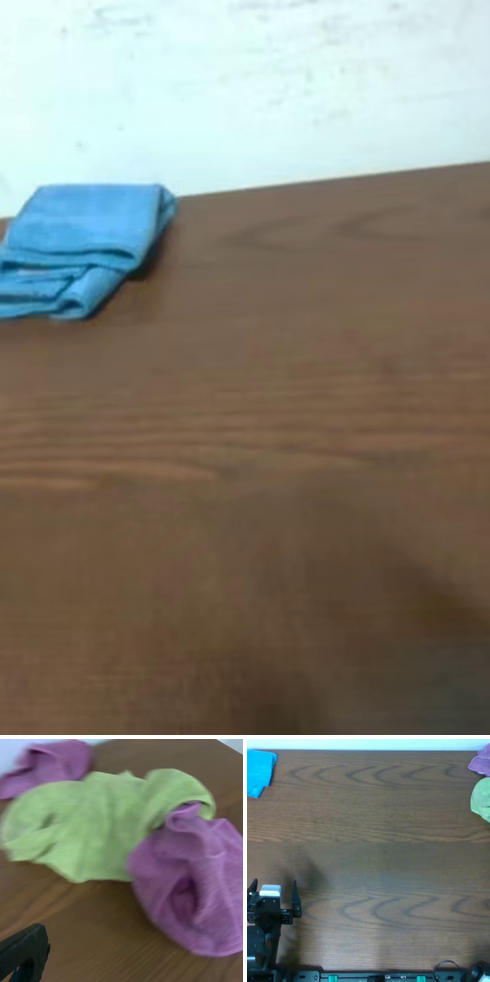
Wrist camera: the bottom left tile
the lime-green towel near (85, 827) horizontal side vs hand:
Left
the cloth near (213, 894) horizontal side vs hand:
Right
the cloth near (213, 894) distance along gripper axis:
14.5 centimeters
